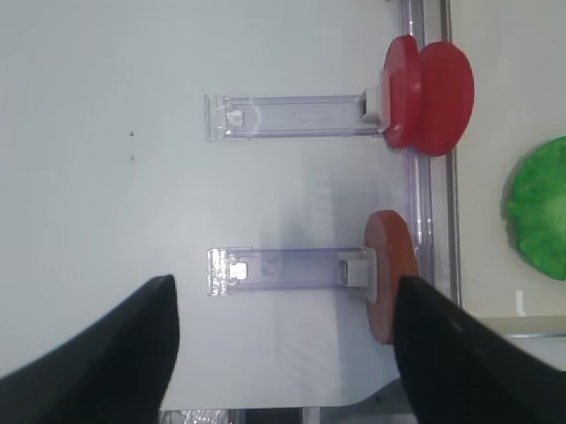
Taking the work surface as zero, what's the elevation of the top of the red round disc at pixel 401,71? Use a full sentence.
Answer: The top of the red round disc at pixel 401,71 is 3.1 in above the work surface.
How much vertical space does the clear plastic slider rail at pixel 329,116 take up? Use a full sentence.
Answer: The clear plastic slider rail at pixel 329,116 stands 1.6 in high.
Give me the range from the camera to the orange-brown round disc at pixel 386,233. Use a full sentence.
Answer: The image puts the orange-brown round disc at pixel 386,233 at a depth of 11.0 in.
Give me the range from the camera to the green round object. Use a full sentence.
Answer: From where the picture was taken, the green round object is about 13.7 in away.
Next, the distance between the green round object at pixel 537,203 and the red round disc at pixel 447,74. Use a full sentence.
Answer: Going straight from the green round object at pixel 537,203 to the red round disc at pixel 447,74 covers 5.3 in.
